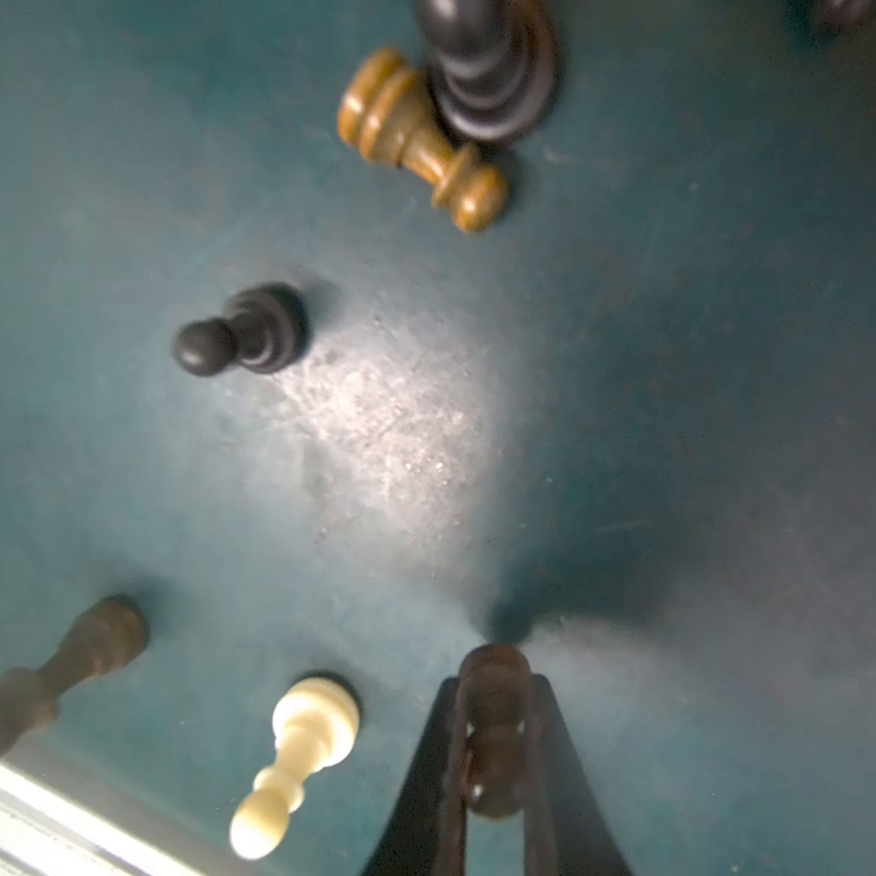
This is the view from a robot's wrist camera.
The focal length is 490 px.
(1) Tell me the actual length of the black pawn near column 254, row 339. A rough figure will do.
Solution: around 1in
